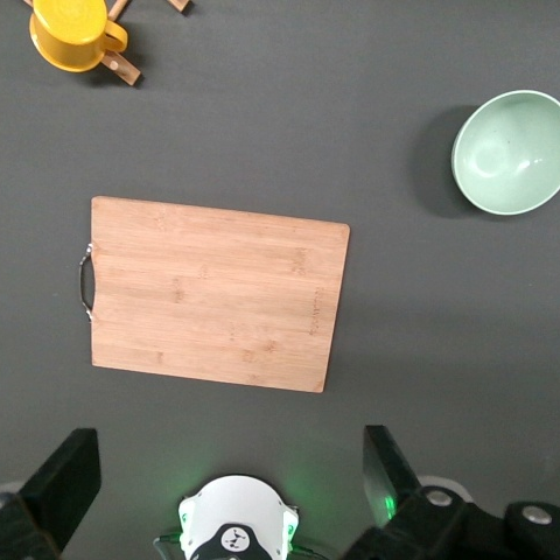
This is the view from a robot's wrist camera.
### Find the true width of the wooden cutting board @ <212, 294>.
32.4cm

